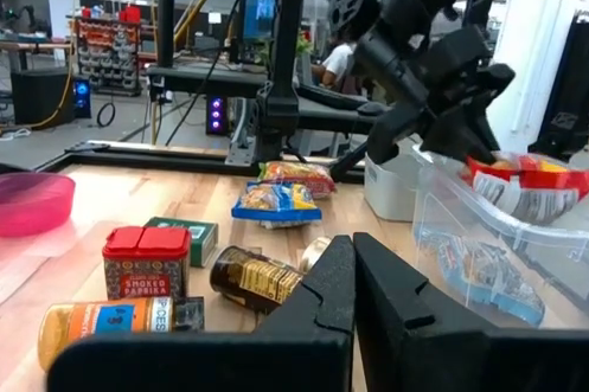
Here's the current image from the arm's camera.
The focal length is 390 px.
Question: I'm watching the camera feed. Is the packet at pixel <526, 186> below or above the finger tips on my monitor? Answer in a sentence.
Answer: In the shot, the packet at pixel <526, 186> is above the finger tips.

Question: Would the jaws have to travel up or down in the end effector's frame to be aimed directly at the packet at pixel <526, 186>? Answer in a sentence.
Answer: In the gripper's frame, pointing straight at the packet at pixel <526, 186> requires the gripper to move down.

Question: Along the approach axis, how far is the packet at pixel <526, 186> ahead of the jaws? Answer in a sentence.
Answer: Measured along the approach axis, the fingertips are short of the packet at pixel <526, 186> by 0.219 m.

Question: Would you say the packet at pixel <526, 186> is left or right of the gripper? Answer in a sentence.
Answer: To bring the tool in line with the packet at pixel <526, 186>, nudge it right.

